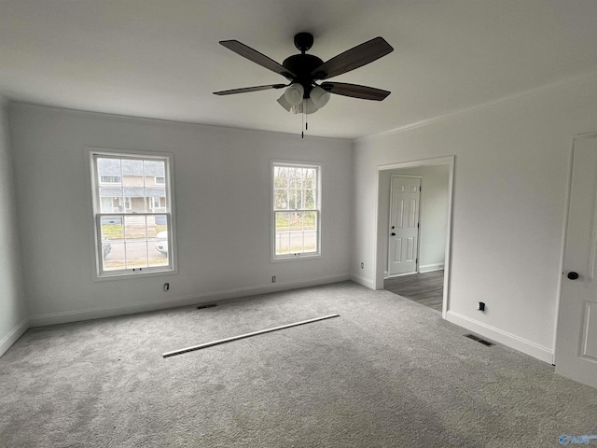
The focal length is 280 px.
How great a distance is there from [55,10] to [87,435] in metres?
2.60

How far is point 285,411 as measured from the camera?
2.09m

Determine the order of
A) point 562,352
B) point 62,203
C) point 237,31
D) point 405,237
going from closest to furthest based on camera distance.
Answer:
point 237,31, point 562,352, point 62,203, point 405,237

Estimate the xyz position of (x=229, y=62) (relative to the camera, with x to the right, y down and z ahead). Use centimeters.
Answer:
(-53, -124, 218)

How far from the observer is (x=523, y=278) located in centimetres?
290

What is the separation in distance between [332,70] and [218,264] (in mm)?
3382

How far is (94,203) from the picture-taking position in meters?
3.64

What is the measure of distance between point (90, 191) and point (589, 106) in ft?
17.2

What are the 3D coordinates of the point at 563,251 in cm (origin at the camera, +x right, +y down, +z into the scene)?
(237, 25, 254)

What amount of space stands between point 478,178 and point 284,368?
295 centimetres

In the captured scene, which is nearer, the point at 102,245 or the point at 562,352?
the point at 562,352

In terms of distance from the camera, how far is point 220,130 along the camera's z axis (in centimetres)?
424

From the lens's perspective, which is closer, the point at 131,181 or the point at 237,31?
the point at 237,31

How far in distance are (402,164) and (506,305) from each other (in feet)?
7.37

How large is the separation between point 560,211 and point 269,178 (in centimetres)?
357

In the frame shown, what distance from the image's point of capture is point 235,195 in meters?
4.40

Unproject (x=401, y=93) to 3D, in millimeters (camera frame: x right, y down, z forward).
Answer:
(1036, -1307, 2855)

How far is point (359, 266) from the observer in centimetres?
527

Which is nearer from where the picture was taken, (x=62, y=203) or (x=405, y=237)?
(x=62, y=203)

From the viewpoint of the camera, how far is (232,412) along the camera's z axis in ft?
6.81

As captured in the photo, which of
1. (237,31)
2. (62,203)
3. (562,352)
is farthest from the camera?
(62,203)

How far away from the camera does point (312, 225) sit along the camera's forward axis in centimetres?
514

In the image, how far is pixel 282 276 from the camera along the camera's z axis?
4867 mm
